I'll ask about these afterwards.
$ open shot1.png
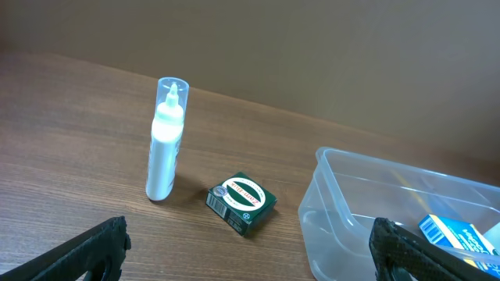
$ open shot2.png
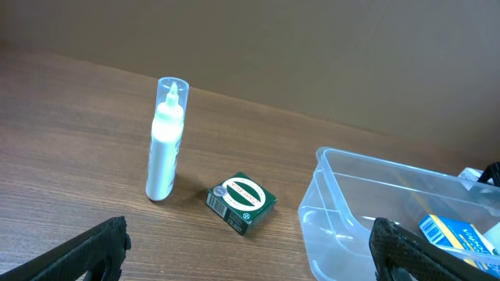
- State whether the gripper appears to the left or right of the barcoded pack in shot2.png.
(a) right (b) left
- b
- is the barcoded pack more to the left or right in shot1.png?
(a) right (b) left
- a
